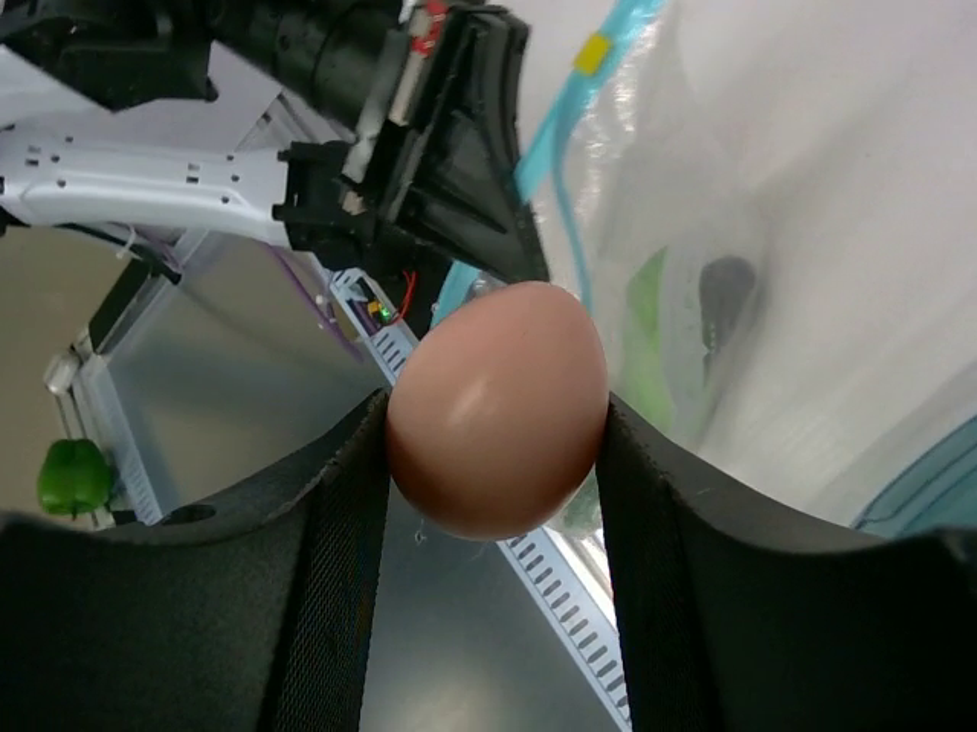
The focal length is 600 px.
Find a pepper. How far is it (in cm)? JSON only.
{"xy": [77, 481], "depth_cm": 66.5}
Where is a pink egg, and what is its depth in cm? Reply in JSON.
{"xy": [496, 412], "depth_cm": 11.7}
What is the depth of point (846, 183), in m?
0.414
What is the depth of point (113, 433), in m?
0.730
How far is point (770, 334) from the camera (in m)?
0.419
